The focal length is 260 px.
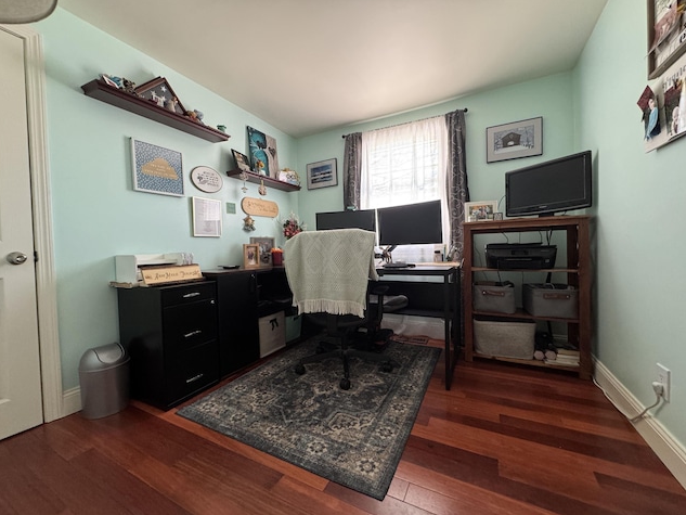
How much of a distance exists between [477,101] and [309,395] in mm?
2844

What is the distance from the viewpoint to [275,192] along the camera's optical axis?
2974 millimetres

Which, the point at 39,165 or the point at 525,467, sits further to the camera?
the point at 39,165

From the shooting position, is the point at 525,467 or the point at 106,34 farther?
the point at 106,34

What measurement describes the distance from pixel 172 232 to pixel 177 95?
1.06m

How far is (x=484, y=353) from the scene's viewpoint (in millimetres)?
2002

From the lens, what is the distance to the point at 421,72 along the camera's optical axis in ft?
6.72

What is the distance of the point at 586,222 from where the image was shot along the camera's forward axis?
170 centimetres

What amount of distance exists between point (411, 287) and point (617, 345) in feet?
4.64

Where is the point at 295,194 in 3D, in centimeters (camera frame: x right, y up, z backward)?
(-60, 80, -324)

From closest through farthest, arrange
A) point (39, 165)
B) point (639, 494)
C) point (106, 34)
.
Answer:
point (639, 494)
point (39, 165)
point (106, 34)

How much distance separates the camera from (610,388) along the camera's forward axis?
4.91 ft

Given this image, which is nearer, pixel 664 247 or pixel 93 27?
pixel 664 247

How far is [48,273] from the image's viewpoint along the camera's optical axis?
54.6 inches

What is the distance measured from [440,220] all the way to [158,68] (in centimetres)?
244

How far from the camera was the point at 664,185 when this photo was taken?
108 cm

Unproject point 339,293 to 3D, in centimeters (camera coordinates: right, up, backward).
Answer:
(-2, -22, -161)

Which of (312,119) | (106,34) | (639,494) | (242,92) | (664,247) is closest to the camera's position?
(639,494)

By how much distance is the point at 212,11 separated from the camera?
1.49m

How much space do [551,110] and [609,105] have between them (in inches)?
29.7

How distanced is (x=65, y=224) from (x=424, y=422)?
225cm

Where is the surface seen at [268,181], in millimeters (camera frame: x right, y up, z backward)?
(-788, 802, -2706)

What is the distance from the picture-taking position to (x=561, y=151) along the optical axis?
216 cm
